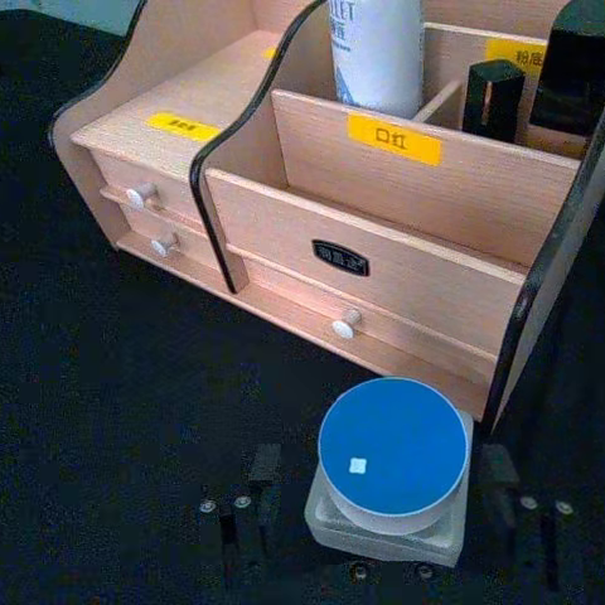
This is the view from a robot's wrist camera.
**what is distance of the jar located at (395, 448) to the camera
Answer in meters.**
0.18 m from the camera.

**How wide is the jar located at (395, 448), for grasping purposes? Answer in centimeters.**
Around 5 cm across.

